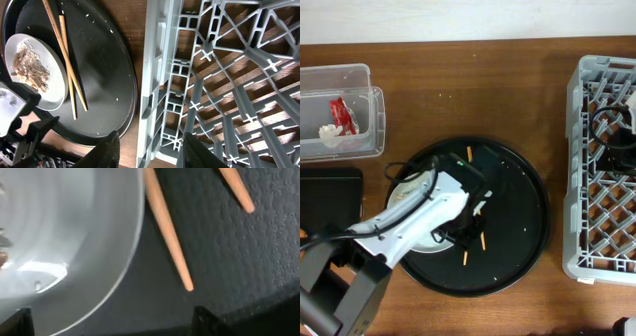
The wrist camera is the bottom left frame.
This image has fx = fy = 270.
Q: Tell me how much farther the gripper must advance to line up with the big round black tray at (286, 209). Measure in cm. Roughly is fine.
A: About 5 cm
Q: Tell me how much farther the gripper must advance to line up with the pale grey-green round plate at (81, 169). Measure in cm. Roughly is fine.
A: About 4 cm
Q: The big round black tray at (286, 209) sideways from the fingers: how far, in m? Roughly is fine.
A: 0.08 m right
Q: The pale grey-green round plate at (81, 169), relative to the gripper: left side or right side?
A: Left
